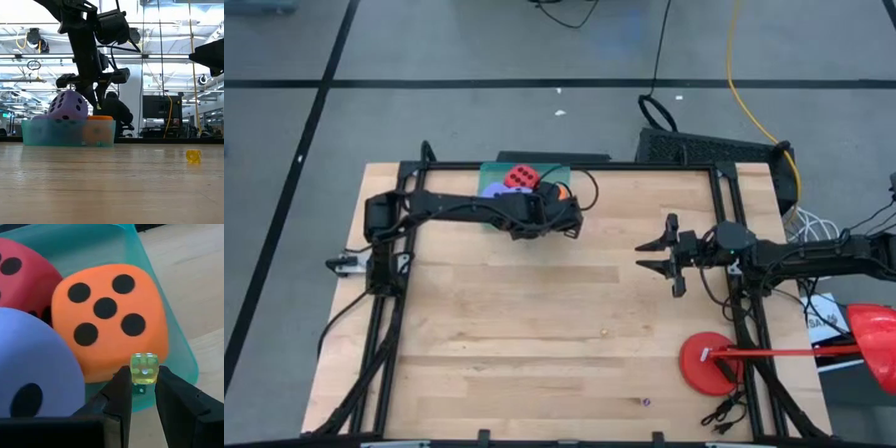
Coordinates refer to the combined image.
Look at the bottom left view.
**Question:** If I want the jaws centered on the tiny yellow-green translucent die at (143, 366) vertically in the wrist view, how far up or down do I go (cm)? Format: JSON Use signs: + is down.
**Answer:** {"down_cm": -0.6}

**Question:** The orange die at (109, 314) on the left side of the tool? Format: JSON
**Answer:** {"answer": true}

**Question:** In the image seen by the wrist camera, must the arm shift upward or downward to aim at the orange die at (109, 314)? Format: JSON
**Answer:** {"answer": "up"}

